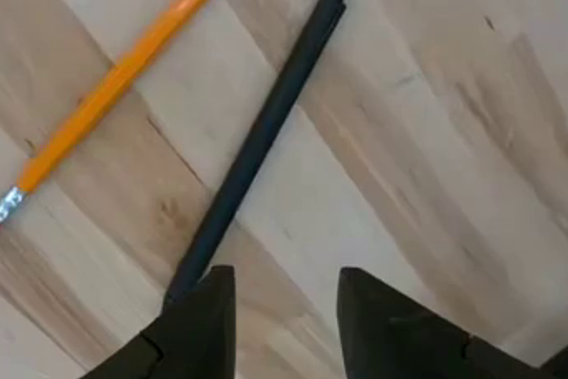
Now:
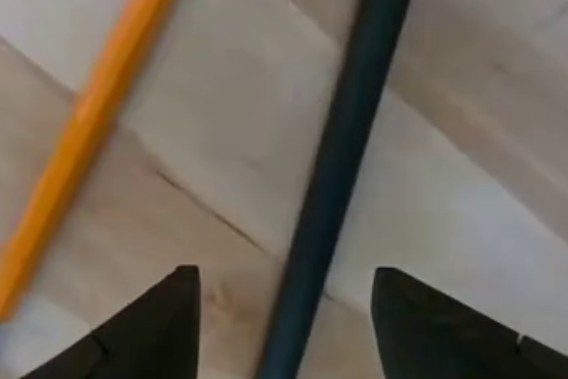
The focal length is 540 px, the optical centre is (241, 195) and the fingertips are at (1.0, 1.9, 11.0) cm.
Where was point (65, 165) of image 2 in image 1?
[94, 104]
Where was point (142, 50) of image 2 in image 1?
[159, 46]
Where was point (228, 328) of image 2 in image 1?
[171, 230]
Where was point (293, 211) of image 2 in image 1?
[224, 163]
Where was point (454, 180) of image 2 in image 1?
[323, 167]
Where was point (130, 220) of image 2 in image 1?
[124, 147]
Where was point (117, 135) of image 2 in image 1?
[129, 92]
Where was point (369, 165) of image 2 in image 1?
[276, 147]
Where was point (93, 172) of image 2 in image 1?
[109, 112]
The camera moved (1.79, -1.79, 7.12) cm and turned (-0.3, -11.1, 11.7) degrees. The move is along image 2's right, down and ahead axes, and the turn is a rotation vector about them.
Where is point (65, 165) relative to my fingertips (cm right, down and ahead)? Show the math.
Same point in image 1: (94, 104)
Lens distortion: small
Corrected for the turn = (94, 104) rotated by (0.3, 11.1, -11.7) degrees = (186, 125)
Parallax in x = 186 - 65 = 121 px
Pixels from centre = 186 - 241 = -55 px
Depth = (focal length * move right - pixels from centre * move ahead) / parallax = (540 * 1.79 - (-55) * 7.12) / 121 = (966.6 - (-391.6)) / 121 = 1358.2 / 121 = 11.2 cm
Right of the camera = (x - centre x) * depth / focal length = (65 - 241) * 11.2 / 540 = -3.7 cm
Down from the camera = (y - centre y) * depth / focal length = (165 - 195) * 11.2 / 540 = -0.6 cm
From the fingertips = (right, down, depth) - fingertips = (-3.7, -0.6, 11.2) - (1.0, 1.9, 11.0) = (-4.7, -2.5, 0.2) cm
Between the fingers? no
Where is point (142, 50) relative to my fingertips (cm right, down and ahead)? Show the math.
Same point in image 1: (159, 46)
Lens distortion: small
Corrected for the turn = (159, 46) rotated by (0.3, 11.1, -11.7) degrees = (235, 54)
Parallax in x = 235 - 142 = 93 px
Pixels from centre = 235 - 241 = -6 px
Depth = (focal length * move right - pixels from centre * move ahead) / parallax = (540 * 1.79 - (-6) * 7.12) / 93 = (966.6 - (-42.72)) / 93 = 1009.32 / 93 = 10.9 cm
Right of the camera = (x - centre x) * depth / focal length = (142 - 241) * 10.9 / 540 = -2.0 cm
Down from the camera = (y - centre y) * depth / focal length = (50 - 195) * 10.9 / 540 = -2.9 cm
From the fingertips = (right, down, depth) - fingertips = (-2.0, -2.9, 10.9) - (1.0, 1.9, 11.0) = (-3.0, -4.8, -0.1) cm
Between the fingers? no
